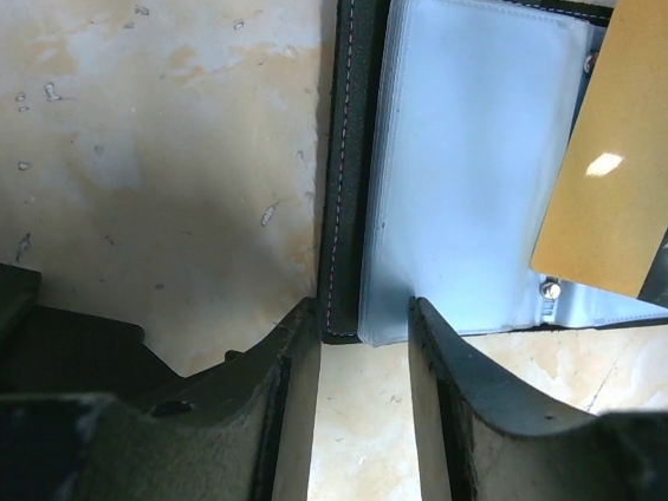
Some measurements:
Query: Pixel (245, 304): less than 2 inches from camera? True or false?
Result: False.
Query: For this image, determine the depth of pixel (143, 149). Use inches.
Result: Close to 5.1 inches.
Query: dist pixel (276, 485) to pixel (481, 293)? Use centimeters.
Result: Somewhere around 10.1 centimeters.
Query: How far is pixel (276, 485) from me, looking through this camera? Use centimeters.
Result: About 7.3 centimeters from the camera.
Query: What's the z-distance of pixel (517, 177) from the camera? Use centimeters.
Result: 14.6 centimeters, roughly.
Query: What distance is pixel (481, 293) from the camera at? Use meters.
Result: Close to 0.156 meters.
